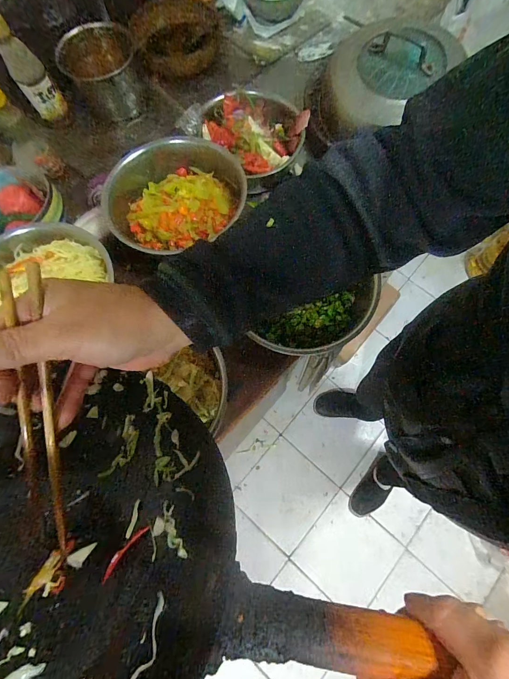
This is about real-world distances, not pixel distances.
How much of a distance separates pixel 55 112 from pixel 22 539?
826 mm

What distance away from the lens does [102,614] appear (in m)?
0.255

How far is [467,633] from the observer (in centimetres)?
16.7

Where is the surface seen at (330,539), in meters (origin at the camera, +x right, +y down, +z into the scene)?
(0.295, 0.758, 1.224)

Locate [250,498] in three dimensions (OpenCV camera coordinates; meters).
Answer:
(-0.007, 0.615, 1.274)

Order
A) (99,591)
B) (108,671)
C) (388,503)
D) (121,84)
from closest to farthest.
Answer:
1. (108,671)
2. (99,591)
3. (121,84)
4. (388,503)

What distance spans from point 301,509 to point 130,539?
1.129 meters

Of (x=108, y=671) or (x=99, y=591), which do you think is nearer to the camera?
(x=108, y=671)

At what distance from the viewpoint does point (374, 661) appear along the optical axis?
17.8 centimetres

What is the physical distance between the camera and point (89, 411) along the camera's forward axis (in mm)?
354

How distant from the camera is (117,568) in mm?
281

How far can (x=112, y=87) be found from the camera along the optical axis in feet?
2.456

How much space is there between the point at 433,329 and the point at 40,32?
3.055 feet

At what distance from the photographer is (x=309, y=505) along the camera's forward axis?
4.179 feet

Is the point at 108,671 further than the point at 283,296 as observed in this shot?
No

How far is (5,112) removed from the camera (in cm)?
60.3

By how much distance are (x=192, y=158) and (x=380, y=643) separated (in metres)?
0.642

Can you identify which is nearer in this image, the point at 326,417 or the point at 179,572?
the point at 179,572

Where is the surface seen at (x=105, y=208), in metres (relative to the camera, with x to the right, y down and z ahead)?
(-0.238, -0.213, 0.550)

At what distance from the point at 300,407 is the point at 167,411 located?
1.085m

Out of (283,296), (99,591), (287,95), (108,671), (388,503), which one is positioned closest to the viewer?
(108,671)

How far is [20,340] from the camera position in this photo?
0.734ft

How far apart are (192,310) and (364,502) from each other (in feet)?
3.512
